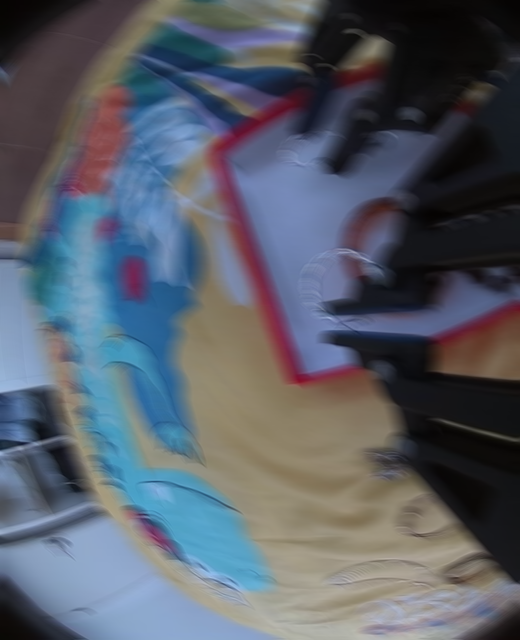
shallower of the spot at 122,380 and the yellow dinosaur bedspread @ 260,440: the yellow dinosaur bedspread @ 260,440
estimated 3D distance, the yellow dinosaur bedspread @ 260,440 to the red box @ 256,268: 0.151 m
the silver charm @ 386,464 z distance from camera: 0.156 m
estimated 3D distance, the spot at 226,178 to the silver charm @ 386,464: 0.264 m
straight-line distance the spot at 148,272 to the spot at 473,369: 0.338 m
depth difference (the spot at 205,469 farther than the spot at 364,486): 0.084 m
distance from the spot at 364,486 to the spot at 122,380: 0.348 m
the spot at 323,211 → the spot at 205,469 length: 0.295 m
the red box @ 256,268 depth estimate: 0.165 m
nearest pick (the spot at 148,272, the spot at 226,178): the spot at 226,178
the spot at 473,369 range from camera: 0.123 m
